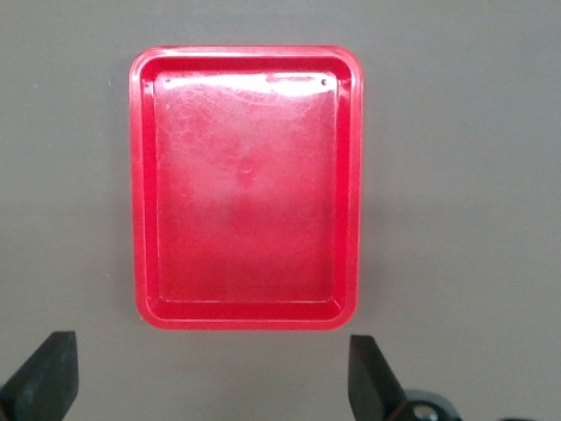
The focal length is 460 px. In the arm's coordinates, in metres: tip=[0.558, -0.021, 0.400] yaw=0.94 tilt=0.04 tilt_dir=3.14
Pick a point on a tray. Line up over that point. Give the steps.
Tray: at (247, 187)
Spot straight below the gripper: (244, 198)
Gap right in the image ≈ 0.004 m
Gap up in the image ≈ 0.014 m
Image right, in the arm's axes = (cos(yaw), sin(yaw)) = (cos(0.94), sin(0.94)) = (0.590, 0.808)
Image up, in the arm's axes = (-sin(yaw), cos(yaw)) = (-0.808, 0.590)
Move = gap right × image right + gap up × image up = 0.004 × (0.590, 0.808) + 0.014 × (-0.808, 0.590) = (-0.009, 0.011) m
Target = tip + move = (0.558, -0.021) + (-0.009, 0.011) = (0.549, -0.010) m
Length of the move = √((-0.009)² + 0.011²) = 0.014 m
Already lined up (within 0.02 m)? 0.014 < 0.02, so yes
